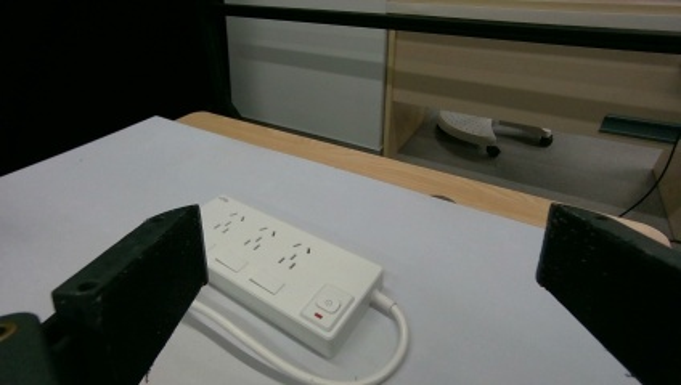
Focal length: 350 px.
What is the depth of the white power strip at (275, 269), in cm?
33.1
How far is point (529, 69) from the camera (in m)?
1.284
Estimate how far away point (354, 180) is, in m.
0.476
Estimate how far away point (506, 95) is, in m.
1.361
